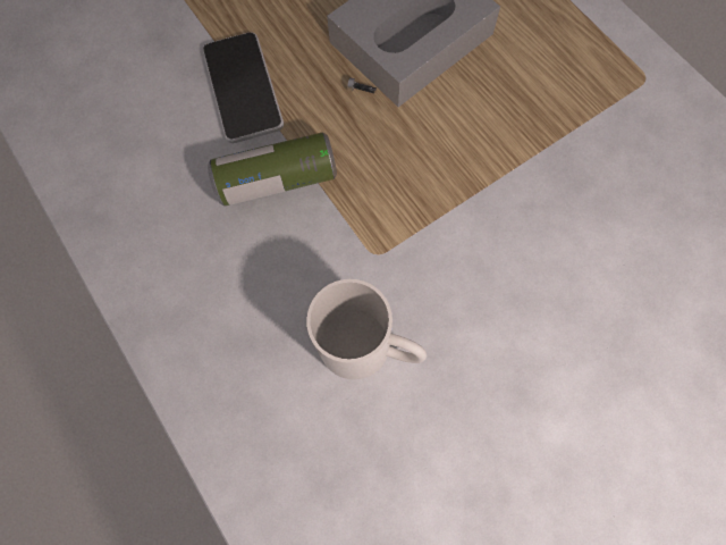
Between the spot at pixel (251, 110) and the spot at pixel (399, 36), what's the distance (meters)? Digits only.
0.207

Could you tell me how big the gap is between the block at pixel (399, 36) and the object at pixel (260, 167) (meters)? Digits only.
0.100

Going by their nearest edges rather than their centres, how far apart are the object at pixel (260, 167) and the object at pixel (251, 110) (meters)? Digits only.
0.038

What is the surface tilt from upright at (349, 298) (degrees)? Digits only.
0

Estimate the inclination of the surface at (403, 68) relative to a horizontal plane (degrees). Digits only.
0

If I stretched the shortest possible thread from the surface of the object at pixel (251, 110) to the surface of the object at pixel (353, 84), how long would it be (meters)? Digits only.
0.085

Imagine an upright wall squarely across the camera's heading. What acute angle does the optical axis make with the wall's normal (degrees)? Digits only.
72

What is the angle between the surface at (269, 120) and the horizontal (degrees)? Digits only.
0

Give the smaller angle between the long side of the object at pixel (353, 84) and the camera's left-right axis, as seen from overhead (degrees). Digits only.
18

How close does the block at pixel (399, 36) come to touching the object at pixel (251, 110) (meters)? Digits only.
0.085

